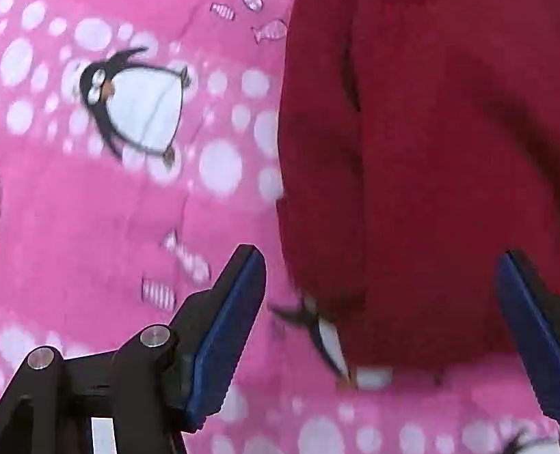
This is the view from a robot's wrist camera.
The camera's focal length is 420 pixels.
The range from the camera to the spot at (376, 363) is 15.3 cm.
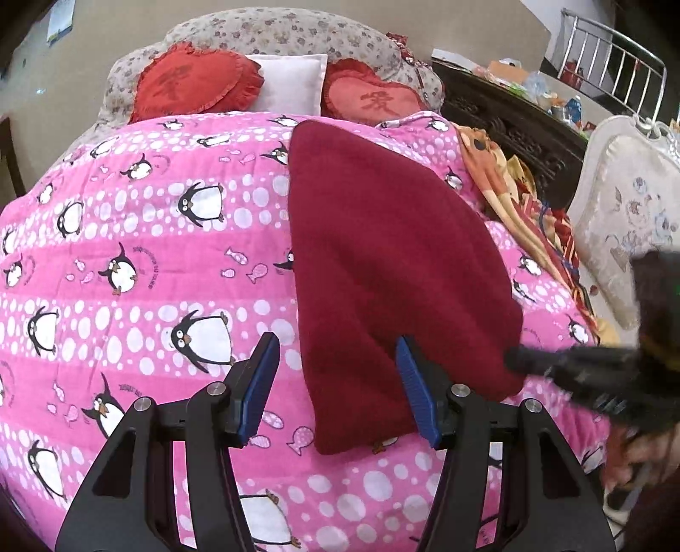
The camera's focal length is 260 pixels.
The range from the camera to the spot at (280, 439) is 14.6 cm.
